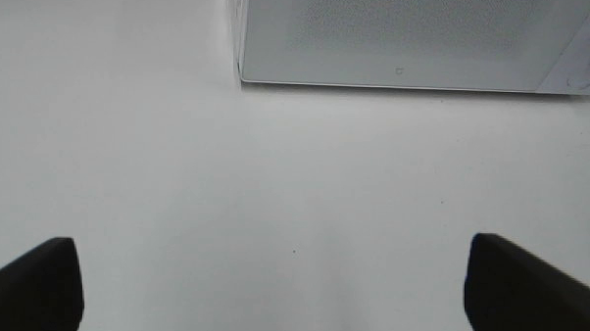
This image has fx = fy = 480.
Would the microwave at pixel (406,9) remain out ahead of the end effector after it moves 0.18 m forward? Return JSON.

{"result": true}

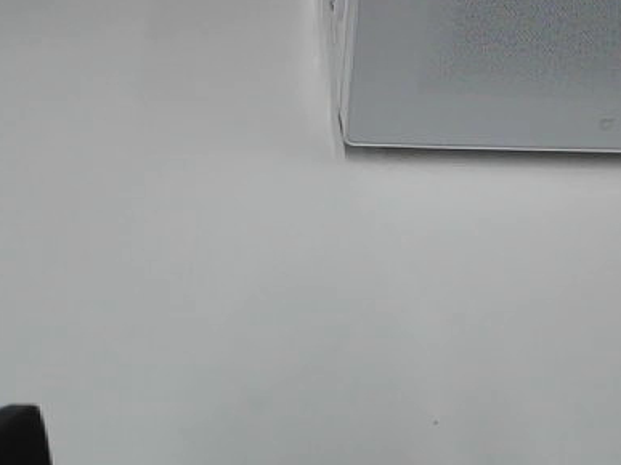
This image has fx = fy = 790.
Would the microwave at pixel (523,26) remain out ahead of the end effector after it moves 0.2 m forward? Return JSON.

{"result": true}

